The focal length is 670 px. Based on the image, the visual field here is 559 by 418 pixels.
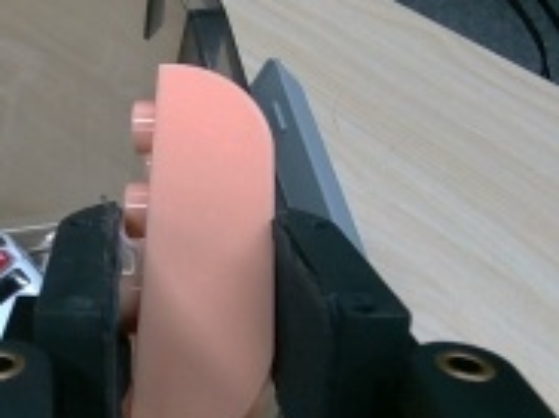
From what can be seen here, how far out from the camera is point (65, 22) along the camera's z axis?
0.657 ft

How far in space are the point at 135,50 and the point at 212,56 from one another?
1.76 inches

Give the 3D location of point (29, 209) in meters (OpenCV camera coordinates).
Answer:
(-0.108, 0.000, 0.273)

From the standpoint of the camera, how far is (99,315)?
0.07 metres

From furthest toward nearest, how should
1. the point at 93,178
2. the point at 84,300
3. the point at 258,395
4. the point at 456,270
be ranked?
the point at 456,270 → the point at 93,178 → the point at 258,395 → the point at 84,300

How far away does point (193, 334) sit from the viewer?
95 mm

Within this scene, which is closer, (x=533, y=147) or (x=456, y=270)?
(x=456, y=270)

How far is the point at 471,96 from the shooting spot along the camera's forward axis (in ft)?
1.20

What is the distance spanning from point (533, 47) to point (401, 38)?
1.09 m

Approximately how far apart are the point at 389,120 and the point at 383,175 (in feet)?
0.11

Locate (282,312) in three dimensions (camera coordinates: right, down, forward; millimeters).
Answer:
(0, 15, 96)

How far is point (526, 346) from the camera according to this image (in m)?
0.29

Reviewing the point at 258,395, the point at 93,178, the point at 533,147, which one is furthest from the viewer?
the point at 533,147

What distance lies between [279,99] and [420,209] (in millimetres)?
143

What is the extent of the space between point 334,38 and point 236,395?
0.30m

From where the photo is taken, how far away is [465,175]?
1.105 feet

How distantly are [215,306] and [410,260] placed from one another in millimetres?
217

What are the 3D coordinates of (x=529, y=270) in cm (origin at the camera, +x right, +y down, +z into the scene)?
(10.5, 2.7, 31.4)

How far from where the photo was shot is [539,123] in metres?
0.36

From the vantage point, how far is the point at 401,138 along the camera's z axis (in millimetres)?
342

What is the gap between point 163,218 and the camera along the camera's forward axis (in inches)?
3.98

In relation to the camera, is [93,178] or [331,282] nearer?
[331,282]

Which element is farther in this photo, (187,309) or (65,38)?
(65,38)
